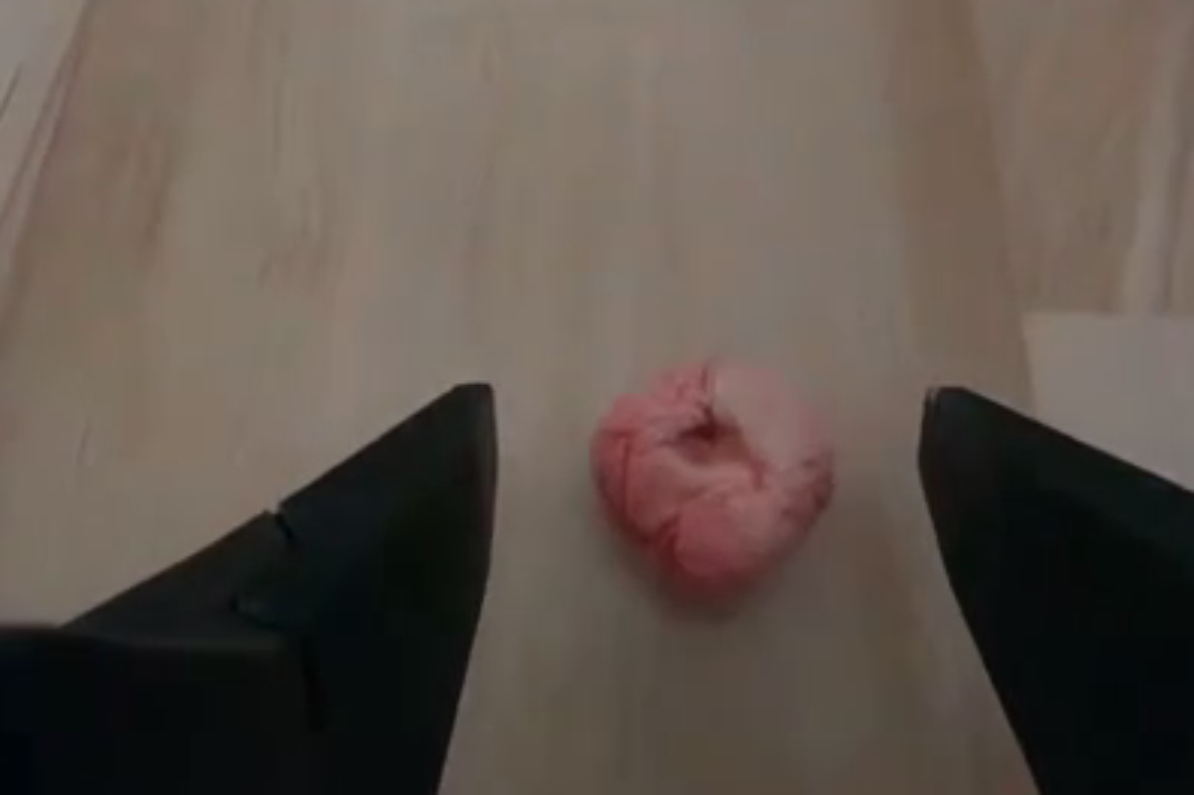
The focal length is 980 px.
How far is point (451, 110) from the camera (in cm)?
14.8
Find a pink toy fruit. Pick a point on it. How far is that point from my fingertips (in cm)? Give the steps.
Where the fingertips would meet: at (710, 439), depth ~ 11.0 cm
Pink toy fruit: at (711, 470), depth ~ 10.5 cm
Ahead = object depth - fingertip depth = 10.5 - 11.0 = -0.5 cm
Right of the fingertips ~ 0.0 cm
Down from the fingertips ~ 0.3 cm
Total distance = sqrt(ahead**2 + right**2 + down**2) = sqrt((-0.5)**2 + 0.0**2 + 0.3**2) = 0.6 cm
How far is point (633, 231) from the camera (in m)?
0.14
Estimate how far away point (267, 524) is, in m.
0.07
